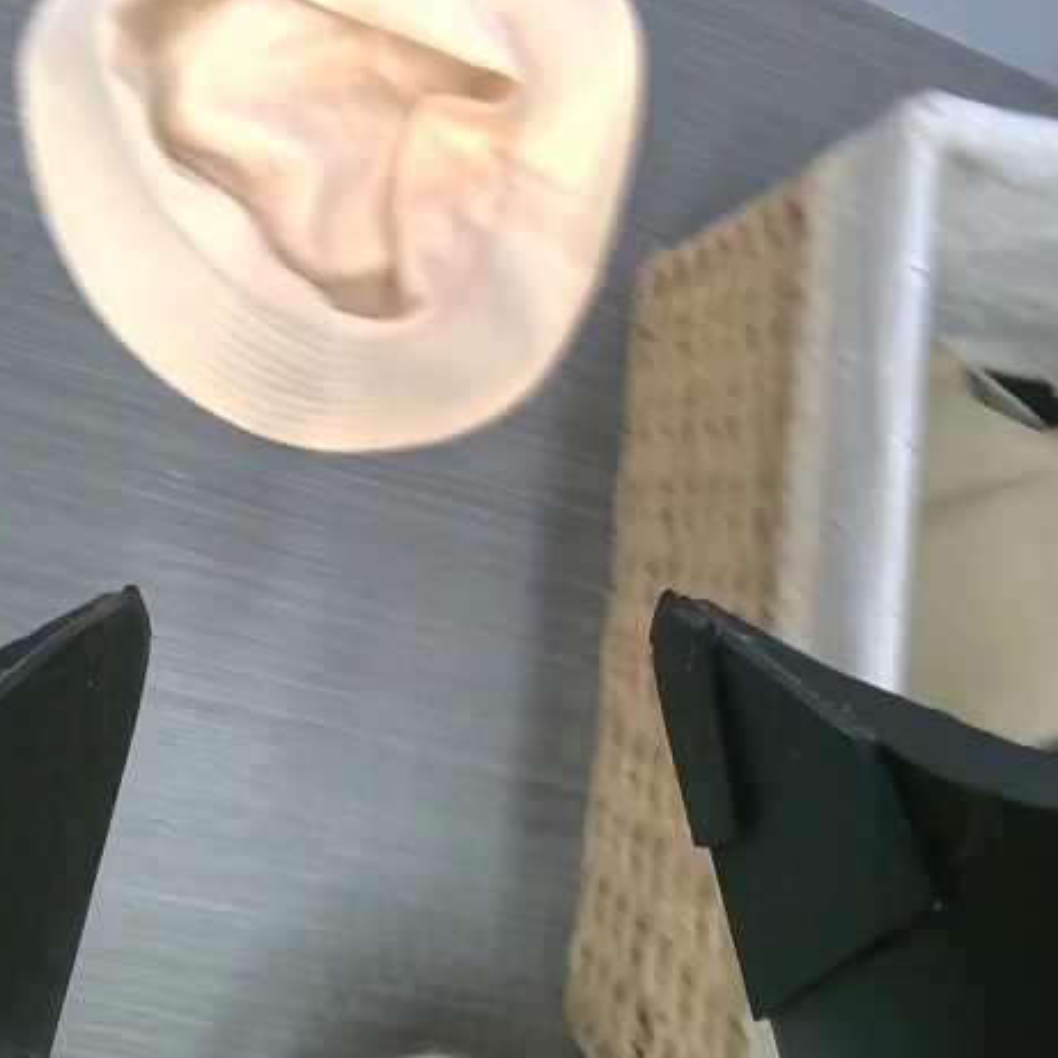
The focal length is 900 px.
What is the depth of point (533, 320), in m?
0.399
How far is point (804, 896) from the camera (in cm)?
9.7
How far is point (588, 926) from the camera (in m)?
0.395
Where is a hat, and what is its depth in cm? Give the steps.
Position in the image: (331, 180)
Opposite edges: (42, 204), (618, 204)
Span in the image = 618 - 42 = 576 px
True span ≈ 25.0 cm
Depth = focal length × true span / span in the image = 900 × 25.0 / 576 = 39.1 cm
